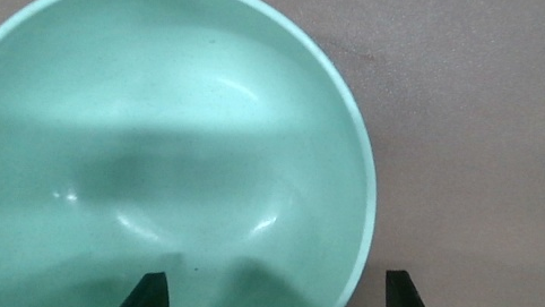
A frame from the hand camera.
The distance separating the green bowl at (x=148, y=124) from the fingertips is 8 cm.
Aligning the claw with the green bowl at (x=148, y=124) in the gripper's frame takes 5 cm left and 6 cm up.
